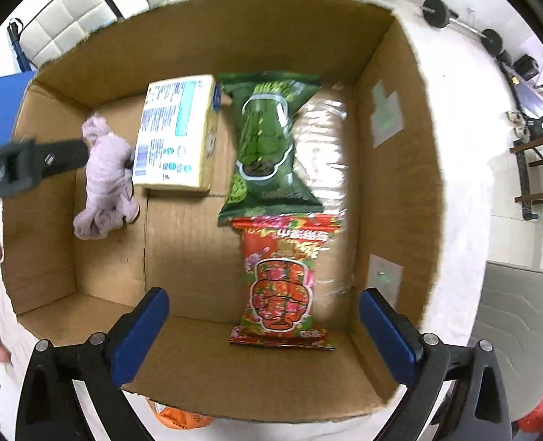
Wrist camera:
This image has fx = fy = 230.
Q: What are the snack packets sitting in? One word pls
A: Box
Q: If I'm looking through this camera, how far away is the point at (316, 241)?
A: 0.160 metres.
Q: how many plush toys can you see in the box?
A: Just one
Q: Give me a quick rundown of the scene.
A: An open cardboard box sits on a white surface, holding a pale purple plush toy, a small white and yellow carton, a green packet, a red packet and some clear plastic packaging. Black gripper fingers with blue pads reach in from the bottom of the view, and another dark gripper-like part comes in from the left. There's a barbell on the floor in the background at the top right.
